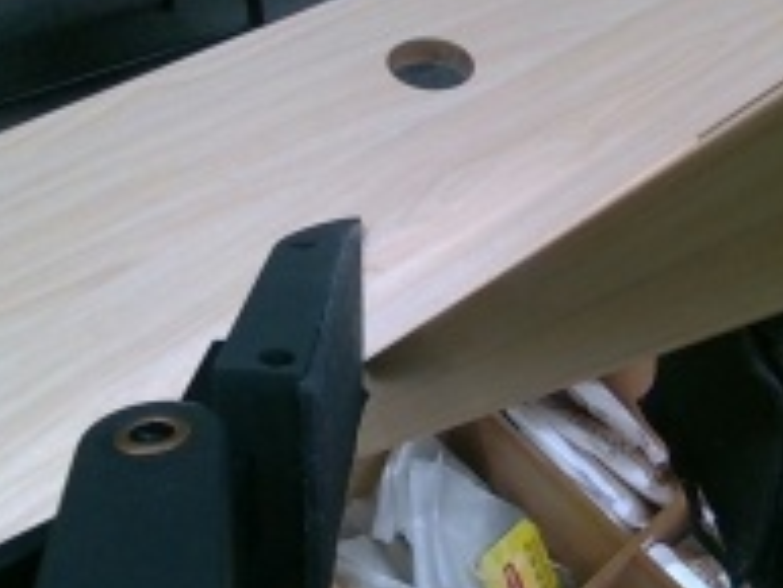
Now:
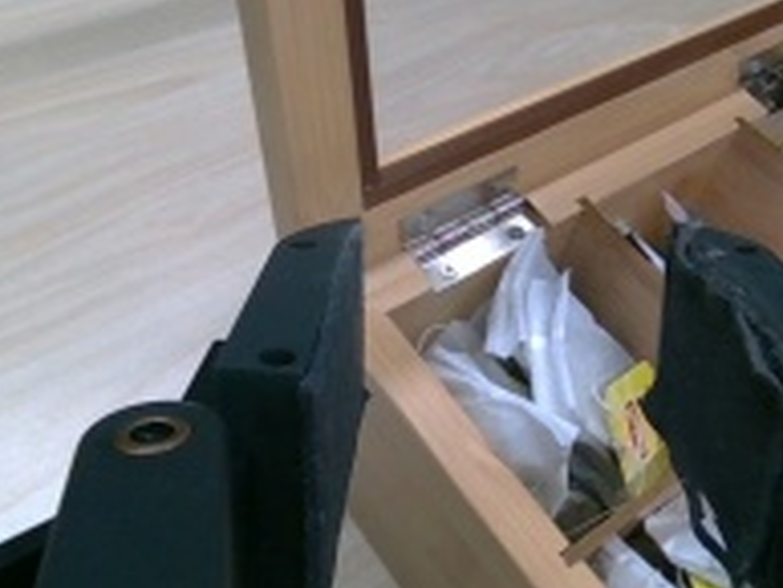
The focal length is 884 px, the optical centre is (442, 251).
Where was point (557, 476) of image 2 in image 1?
out of view
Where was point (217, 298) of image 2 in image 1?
hidden
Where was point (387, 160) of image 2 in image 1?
hidden
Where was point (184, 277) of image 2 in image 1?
hidden
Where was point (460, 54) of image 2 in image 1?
hidden
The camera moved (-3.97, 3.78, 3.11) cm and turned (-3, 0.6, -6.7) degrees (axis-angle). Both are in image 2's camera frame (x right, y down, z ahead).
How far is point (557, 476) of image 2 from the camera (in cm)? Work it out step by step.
In image 1: out of view, so can't triangulate
Depth: about 20.2 cm
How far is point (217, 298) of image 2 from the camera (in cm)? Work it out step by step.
In image 1: hidden, so can't triangulate
Depth: about 29.0 cm
